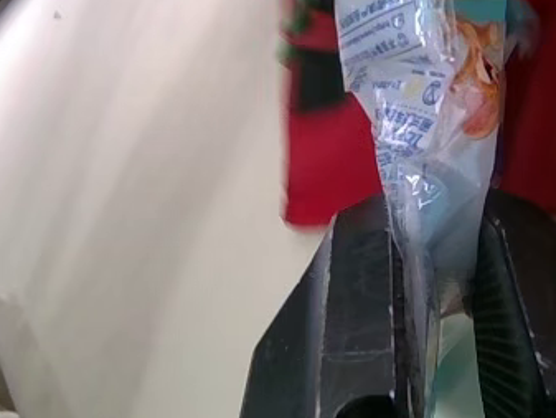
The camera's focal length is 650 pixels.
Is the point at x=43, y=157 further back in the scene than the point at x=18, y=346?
yes
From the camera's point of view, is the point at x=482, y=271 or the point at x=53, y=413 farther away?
the point at x=53, y=413
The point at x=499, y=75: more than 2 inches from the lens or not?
yes
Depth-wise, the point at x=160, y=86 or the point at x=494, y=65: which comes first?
the point at x=494, y=65
